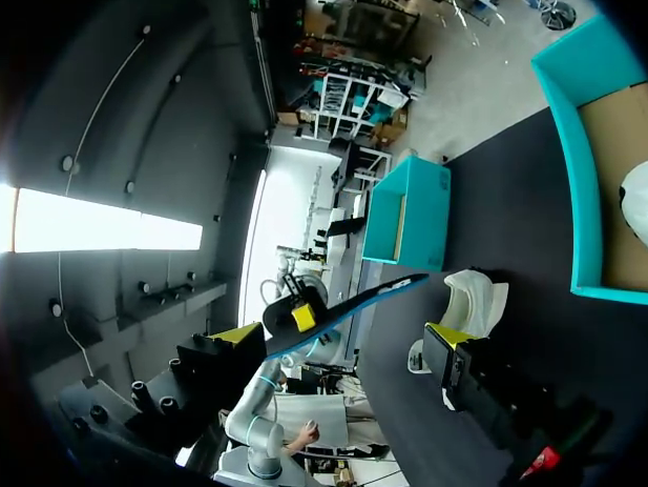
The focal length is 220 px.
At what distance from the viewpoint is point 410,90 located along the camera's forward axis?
2.432 metres

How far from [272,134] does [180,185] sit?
283.1 centimetres

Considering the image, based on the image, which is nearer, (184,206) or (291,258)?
(291,258)

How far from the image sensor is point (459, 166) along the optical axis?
0.499m

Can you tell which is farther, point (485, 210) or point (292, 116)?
point (292, 116)

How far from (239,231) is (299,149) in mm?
2387

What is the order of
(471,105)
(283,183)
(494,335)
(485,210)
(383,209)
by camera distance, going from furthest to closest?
(283,183) > (471,105) > (383,209) > (485,210) > (494,335)

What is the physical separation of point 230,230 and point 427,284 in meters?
4.999

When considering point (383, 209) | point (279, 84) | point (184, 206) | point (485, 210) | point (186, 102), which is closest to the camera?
point (485, 210)

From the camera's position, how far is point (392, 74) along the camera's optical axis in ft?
7.623

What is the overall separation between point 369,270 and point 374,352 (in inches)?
19.60

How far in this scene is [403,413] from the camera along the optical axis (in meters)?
0.516

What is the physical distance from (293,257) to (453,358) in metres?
1.836

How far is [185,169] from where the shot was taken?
299.8 centimetres

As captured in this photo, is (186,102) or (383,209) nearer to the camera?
(383,209)

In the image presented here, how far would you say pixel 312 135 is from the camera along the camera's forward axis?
189.39 inches

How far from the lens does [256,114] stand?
398.4cm

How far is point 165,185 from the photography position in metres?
2.569

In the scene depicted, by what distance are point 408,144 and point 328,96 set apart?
1553 mm

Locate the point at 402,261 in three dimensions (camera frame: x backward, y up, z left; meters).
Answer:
(-0.520, -0.044, -0.194)

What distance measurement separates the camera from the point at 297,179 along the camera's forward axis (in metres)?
5.019

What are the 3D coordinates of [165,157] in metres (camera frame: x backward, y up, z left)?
(-2.363, 1.207, 2.282)

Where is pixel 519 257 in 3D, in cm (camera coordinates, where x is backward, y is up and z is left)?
(-27.7, -2.3, -34.3)
